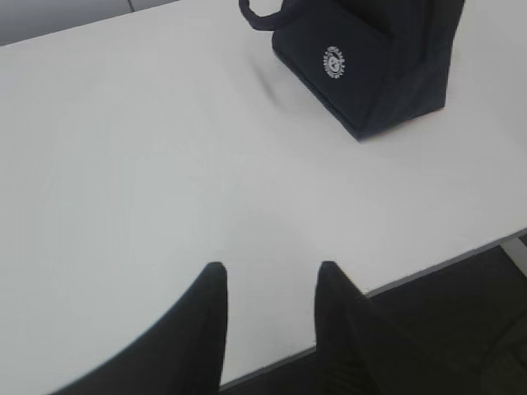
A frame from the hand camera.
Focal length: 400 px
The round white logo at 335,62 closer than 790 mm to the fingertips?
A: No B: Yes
B: Yes
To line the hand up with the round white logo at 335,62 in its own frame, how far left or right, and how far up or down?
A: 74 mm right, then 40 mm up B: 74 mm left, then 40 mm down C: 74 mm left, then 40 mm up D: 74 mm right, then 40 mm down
A: 74 mm right, then 40 mm up
